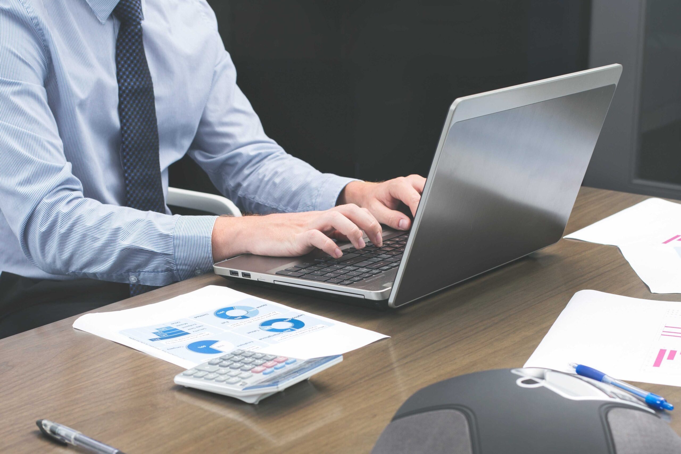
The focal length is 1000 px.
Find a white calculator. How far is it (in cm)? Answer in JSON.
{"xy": [253, 374], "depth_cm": 81.7}
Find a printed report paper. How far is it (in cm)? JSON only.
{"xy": [223, 329], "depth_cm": 94.4}
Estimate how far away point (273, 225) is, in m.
1.14
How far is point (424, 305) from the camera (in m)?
1.00
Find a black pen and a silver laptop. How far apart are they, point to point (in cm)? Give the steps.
Black pen: at (74, 437), depth ~ 76.2 cm
Silver laptop: at (467, 195), depth ~ 93.6 cm
Difference across the image ~ 37.4 cm
Depth difference = 93.6 - 76.2 = 17.4 cm
Total distance = sqrt(difference across the image**2 + depth difference**2) = sqrt(37.4**2 + 17.4**2) = 41.2 cm
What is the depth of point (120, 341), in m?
0.93
